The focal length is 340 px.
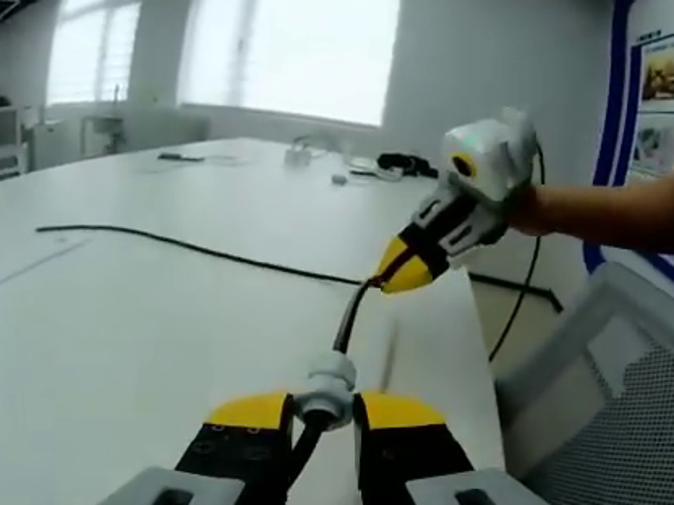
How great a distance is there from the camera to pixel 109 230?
0.474m

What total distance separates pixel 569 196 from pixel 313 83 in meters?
2.366

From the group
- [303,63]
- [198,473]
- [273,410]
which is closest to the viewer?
[198,473]

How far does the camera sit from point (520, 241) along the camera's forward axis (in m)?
2.235

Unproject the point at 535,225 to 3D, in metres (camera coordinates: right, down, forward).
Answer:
(0.206, -0.026, 0.312)

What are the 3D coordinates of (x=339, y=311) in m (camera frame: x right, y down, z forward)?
(0.003, 0.069, 0.395)

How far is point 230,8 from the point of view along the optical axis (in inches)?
86.38

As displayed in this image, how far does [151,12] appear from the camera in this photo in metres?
2.307

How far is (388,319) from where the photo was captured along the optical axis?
0.396 meters

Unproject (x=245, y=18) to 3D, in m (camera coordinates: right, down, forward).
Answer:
(-0.716, -1.869, 2.207)

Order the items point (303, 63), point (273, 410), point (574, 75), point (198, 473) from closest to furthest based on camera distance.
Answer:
point (198, 473), point (273, 410), point (574, 75), point (303, 63)

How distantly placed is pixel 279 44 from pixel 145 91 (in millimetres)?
1441

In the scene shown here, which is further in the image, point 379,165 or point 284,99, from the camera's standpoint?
point 284,99

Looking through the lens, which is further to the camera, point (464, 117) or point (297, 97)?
point (297, 97)

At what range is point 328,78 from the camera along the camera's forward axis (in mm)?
2262

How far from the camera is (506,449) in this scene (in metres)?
0.253

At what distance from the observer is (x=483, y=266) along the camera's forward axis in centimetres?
238.6

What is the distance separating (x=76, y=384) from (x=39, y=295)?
0.162 meters

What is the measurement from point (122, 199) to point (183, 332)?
0.474 m

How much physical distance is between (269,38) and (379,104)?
102.2 centimetres

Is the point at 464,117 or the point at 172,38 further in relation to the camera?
the point at 172,38

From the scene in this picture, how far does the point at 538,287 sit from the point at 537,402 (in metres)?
2.424

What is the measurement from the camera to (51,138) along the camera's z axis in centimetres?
231.4
